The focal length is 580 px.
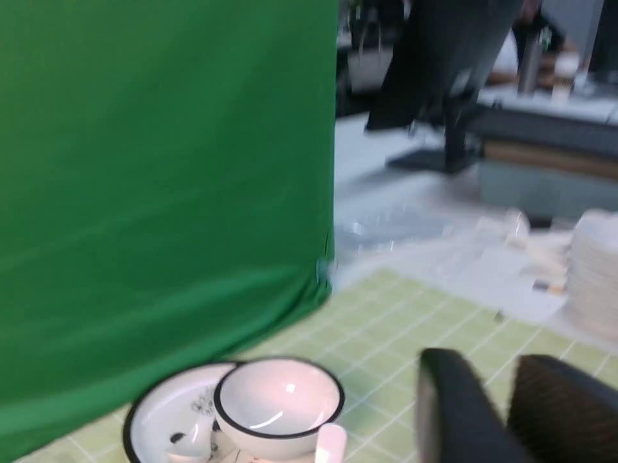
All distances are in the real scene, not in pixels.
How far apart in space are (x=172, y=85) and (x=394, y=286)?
17.43 inches

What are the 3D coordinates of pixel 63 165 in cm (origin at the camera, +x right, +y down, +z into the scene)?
(-19.5, -5.3, 45.4)

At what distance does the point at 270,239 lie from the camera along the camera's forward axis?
66.2 centimetres

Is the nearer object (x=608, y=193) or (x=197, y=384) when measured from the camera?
(x=197, y=384)

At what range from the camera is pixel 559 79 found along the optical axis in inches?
86.87

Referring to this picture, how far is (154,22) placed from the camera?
1.555 ft

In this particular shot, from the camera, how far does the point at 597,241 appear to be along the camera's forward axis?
0.711 meters

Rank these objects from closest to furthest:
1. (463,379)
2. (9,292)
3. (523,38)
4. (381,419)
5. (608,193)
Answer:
(463,379)
(9,292)
(381,419)
(608,193)
(523,38)

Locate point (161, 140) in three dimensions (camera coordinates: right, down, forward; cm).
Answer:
(-13.2, -8.1, 51.4)

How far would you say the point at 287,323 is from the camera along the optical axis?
70.5 cm

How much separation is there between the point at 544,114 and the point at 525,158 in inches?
8.19

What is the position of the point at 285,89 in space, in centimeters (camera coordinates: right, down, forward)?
(-2.5, -14.8, 60.7)

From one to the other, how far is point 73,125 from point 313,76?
0.277 meters

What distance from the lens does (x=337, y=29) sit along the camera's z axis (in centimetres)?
63.8

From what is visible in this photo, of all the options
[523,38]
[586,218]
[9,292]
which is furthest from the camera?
[523,38]

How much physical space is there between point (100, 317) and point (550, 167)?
81.6cm

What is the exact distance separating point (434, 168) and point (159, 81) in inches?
35.20

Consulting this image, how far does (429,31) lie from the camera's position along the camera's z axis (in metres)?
1.098

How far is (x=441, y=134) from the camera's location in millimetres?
1527

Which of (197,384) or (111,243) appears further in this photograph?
(197,384)

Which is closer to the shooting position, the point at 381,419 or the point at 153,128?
the point at 153,128

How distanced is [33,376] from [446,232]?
70.0cm

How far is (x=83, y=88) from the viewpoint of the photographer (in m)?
0.447
